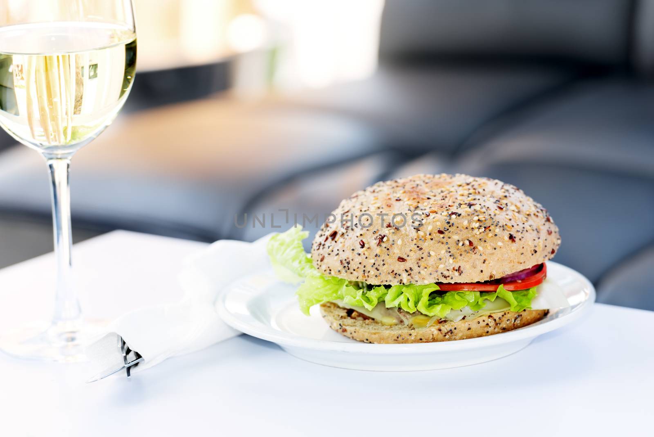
depth at the red tomato slice @ (x=495, y=284) (cm) ... 58.3
the top bun @ (x=435, y=233) distance from the white round plate @ (x=339, y=350) (cm) ... 8.2
depth at the burger @ (x=427, y=260) (cm) ... 57.0
dist the white paper napkin @ (x=185, y=313) to the bottom bun @ (x=424, y=335) (cm) ... 12.9
